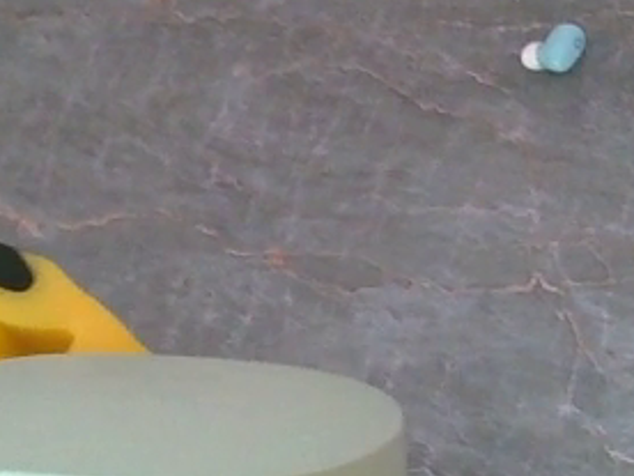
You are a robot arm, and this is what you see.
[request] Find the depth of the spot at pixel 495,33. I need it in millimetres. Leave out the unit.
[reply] 412
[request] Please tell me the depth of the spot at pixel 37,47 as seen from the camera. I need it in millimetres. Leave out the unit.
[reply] 537
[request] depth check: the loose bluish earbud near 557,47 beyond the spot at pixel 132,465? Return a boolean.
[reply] true
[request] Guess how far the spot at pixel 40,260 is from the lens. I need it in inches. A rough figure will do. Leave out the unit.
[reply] 5
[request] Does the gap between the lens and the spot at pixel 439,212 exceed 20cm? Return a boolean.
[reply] true
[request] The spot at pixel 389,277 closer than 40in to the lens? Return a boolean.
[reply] true
